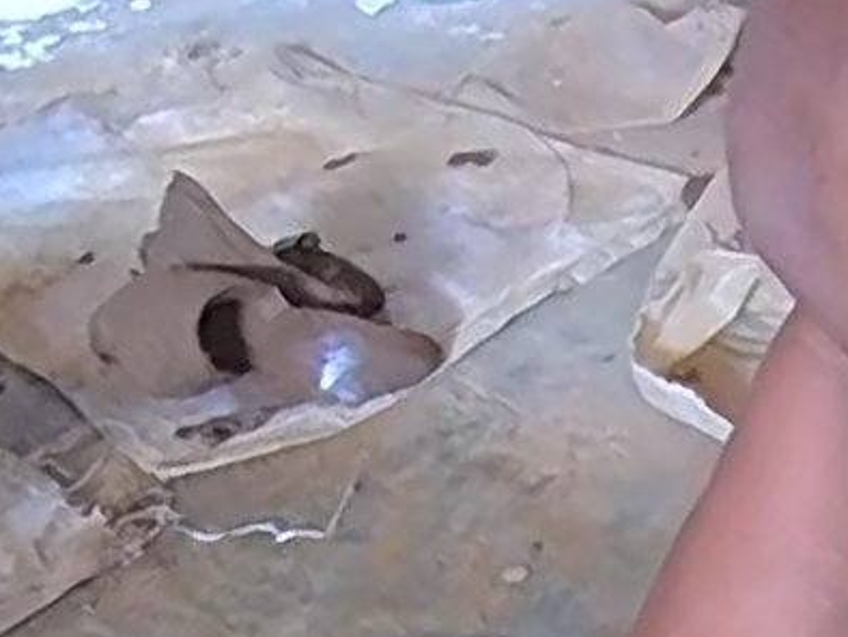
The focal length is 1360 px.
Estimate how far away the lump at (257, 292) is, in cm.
85.8
